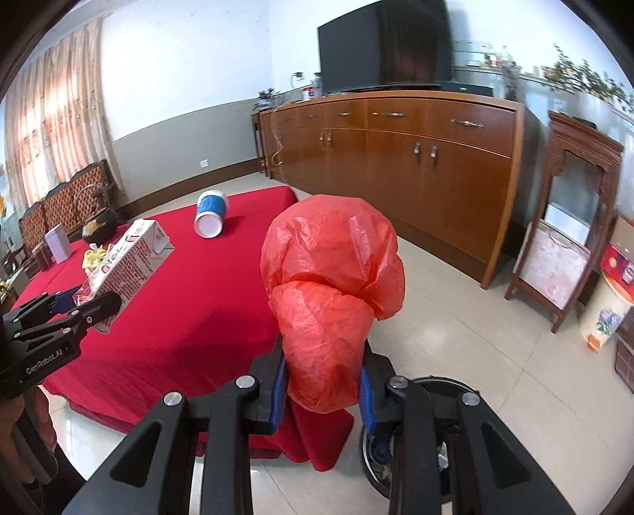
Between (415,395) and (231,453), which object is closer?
(231,453)

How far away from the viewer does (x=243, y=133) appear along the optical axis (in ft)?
8.073

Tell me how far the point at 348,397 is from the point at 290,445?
346 mm

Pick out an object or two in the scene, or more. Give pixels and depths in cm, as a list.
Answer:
- crumpled red plastic bag (333, 301): 9.8 cm

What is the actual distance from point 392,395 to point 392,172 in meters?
1.208

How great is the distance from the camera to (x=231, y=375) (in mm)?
231

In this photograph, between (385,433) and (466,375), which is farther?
(466,375)

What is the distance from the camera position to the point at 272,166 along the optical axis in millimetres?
2272

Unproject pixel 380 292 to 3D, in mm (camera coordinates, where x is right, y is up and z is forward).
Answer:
(28, -9, 109)

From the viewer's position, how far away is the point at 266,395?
73 millimetres

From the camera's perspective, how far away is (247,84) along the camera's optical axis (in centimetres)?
216.3

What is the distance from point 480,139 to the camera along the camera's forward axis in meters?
0.642

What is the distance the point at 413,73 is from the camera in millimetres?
922

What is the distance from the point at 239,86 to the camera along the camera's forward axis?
2132 millimetres

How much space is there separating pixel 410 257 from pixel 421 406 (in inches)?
44.20

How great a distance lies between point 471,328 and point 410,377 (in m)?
0.317

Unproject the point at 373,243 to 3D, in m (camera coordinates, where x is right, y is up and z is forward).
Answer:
(0.025, 0.014, 0.111)

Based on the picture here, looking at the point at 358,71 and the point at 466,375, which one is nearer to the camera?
the point at 466,375
